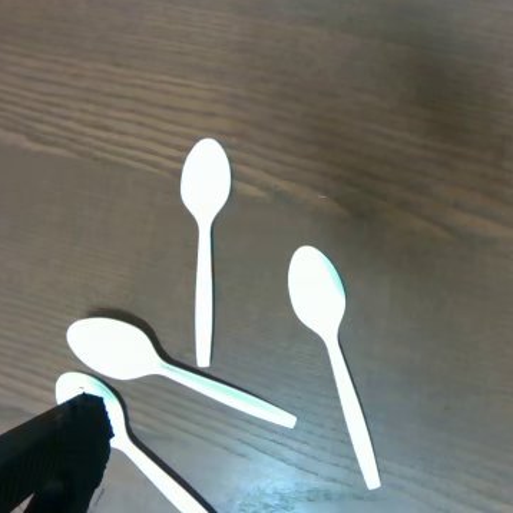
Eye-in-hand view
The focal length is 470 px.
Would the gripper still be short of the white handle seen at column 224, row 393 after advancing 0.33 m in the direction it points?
no
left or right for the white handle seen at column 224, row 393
left
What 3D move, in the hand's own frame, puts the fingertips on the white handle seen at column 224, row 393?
left 0.067 m, down 0.155 m and forward 0.177 m
